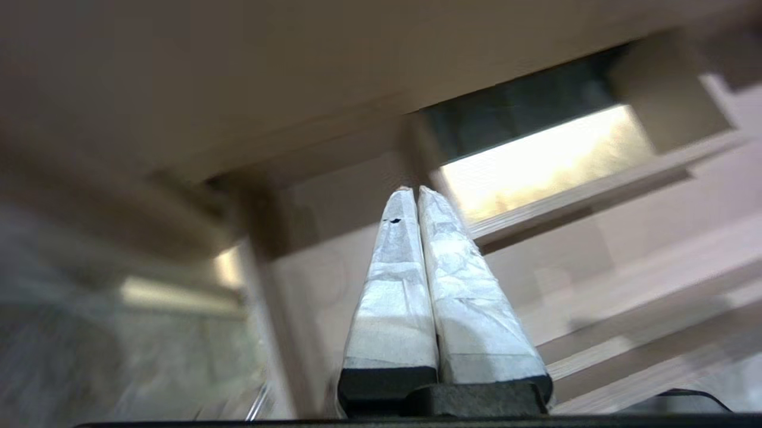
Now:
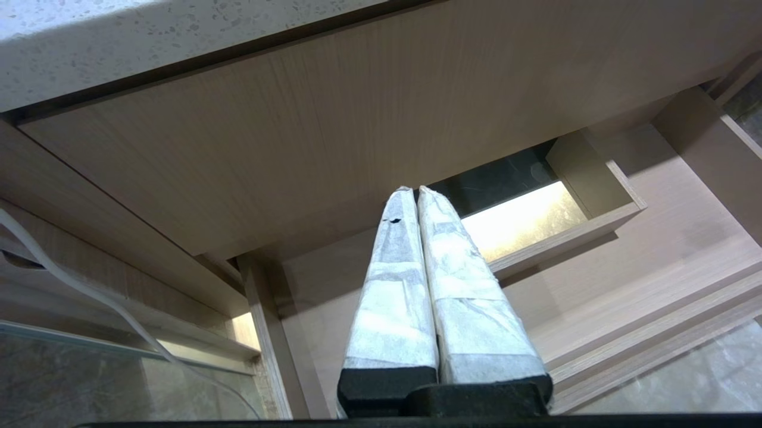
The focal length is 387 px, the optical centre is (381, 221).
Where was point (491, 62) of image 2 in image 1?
out of view
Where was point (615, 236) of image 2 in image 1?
[692, 177]
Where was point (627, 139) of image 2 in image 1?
[713, 55]
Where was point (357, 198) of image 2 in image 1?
[377, 98]
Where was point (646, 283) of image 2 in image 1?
[721, 233]
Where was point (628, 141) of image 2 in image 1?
[714, 57]
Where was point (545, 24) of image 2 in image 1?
out of view
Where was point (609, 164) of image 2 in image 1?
[704, 78]
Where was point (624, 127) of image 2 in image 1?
[714, 37]
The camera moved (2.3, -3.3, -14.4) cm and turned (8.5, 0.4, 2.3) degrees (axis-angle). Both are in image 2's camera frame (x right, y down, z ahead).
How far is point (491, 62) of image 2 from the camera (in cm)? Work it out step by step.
Same point in image 1: out of view, so can't triangulate
Estimated depth ≈ 38.1 cm
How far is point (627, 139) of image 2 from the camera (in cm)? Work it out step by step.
Same point in image 1: (713, 55)
Lens distortion: small
With the camera's turn undone = (713, 55) rotated by (-8.5, -0.4, -2.3) degrees = (686, 108)
Parallax in x = 686 - 627 = 59 px
Pixels from centre = 686 - 381 = 305 px
Depth = (focal length · move right - pixels from centre · move ahead) / parallax = (387 · 2.3 - 305 · (-14.4)) / 59 = (890.1 - (-4392)) / 59 = 5282.1 / 59 = 89.5 cm
